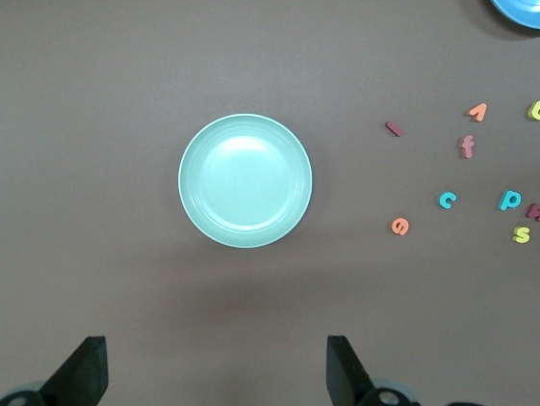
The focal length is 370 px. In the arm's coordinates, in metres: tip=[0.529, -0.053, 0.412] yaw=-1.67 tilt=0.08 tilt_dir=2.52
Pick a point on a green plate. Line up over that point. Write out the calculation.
Green plate: pixel (245, 169)
Going straight down, the gripper lands at: (246, 200)
Offset right in the picture ≈ 0.001 m
Offset up in the picture ≈ 0.047 m
Picture right, in the arm's axes = (cos(yaw), sin(yaw)) = (cos(-1.67), sin(-1.67)) = (-0.099, -0.995)
Picture up, in the arm's axes = (-sin(yaw), cos(yaw)) = (0.995, -0.099)
Move = offset right × picture right + offset up × picture up = 0.001 × (-0.099, -0.995) + 0.047 × (0.995, -0.099) = (0.047, -0.006) m
Goal = tip + move = (0.529, -0.053) + (0.047, -0.006) = (0.576, -0.059) m
Distance to move = √(0.047² + (-0.006)²) = 0.047 m
Already lined up (within 0.02 m)? 0.047 ≥ 0.02, so no
